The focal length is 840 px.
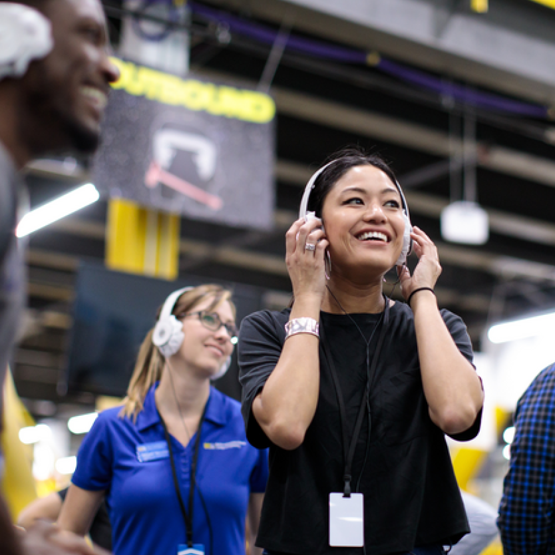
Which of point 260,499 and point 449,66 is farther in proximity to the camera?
point 449,66

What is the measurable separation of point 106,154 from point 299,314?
3306 millimetres

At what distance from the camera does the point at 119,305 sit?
4839 mm

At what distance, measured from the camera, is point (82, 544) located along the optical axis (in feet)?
3.66

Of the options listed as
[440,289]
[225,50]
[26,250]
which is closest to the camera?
[225,50]

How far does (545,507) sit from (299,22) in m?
4.47

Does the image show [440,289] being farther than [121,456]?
Yes

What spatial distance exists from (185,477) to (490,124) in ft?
22.9

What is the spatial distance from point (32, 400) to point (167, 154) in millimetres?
17821

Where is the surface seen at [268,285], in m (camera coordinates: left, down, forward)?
(0.15, 0.13, 14.27)

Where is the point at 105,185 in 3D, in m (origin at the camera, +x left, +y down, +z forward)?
(1.00, -0.53, 4.90)

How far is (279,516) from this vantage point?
1794 millimetres

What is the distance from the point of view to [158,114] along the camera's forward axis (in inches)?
205

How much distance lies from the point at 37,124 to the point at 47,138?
0.02 meters

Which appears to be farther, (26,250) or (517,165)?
(26,250)

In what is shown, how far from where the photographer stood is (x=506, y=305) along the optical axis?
14.9 m

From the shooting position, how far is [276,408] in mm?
1777

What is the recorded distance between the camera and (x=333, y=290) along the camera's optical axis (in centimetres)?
209

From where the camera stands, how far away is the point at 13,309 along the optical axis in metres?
1.13

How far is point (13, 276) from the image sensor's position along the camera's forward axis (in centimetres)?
113

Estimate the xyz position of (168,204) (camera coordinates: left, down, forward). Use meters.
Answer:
(0.66, -0.44, 5.10)

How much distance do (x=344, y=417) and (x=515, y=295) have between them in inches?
533

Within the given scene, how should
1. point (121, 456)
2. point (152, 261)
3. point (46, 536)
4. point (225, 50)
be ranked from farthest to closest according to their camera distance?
point (225, 50), point (152, 261), point (121, 456), point (46, 536)
